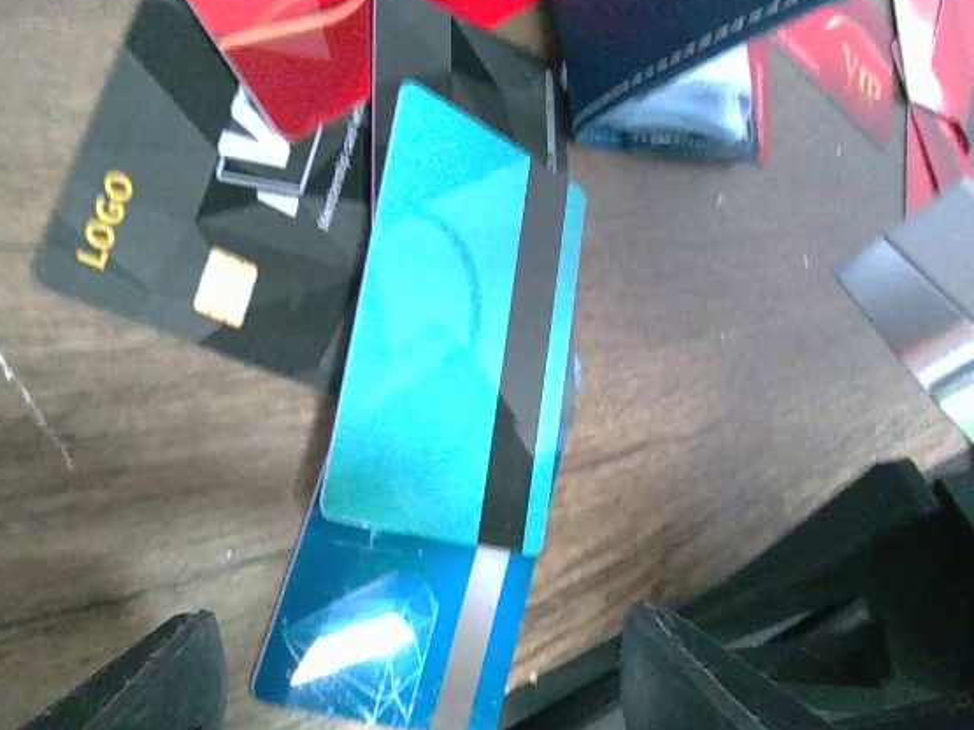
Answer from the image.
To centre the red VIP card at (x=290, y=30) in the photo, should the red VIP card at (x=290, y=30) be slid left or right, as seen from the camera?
right
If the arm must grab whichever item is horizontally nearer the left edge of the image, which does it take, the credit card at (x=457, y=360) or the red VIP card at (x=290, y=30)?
the red VIP card
